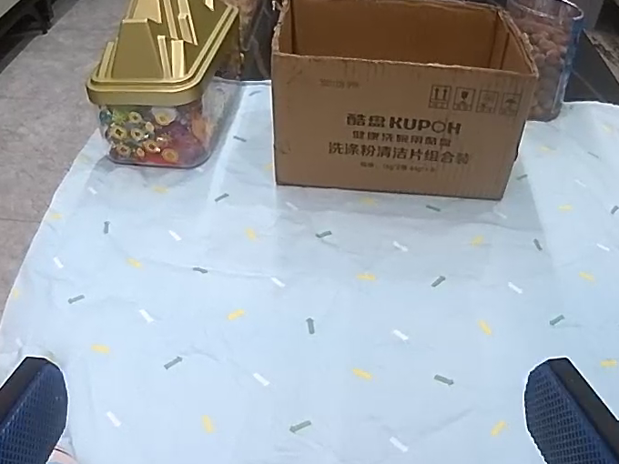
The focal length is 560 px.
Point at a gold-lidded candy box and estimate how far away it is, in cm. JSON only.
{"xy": [161, 81], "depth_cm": 52.0}
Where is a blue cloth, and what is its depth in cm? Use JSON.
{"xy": [376, 340], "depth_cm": 42.7}
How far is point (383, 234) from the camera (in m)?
0.514
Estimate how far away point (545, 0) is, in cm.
62.6
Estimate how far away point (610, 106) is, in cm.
67.3
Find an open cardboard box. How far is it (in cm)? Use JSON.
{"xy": [398, 94], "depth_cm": 46.8}
